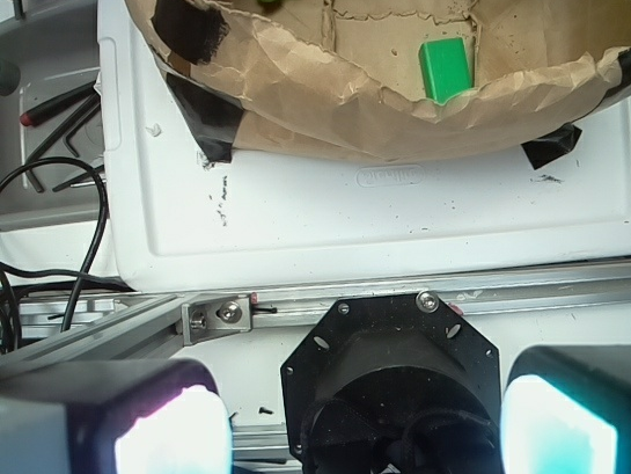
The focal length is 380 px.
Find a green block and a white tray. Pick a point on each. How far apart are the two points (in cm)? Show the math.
Green block: at (446, 74), depth ≈ 26.1 cm
White tray: at (263, 219), depth ≈ 28.5 cm
Difference across the image ≈ 16.4 cm
Depth difference = 28.5 - 26.1 = 2.4 cm
Distance = √(difference across the image² + depth difference²) = √(16.4² + 2.4²) = 16.6 cm
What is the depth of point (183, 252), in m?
0.287
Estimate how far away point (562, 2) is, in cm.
25.4
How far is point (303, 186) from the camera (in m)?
0.283
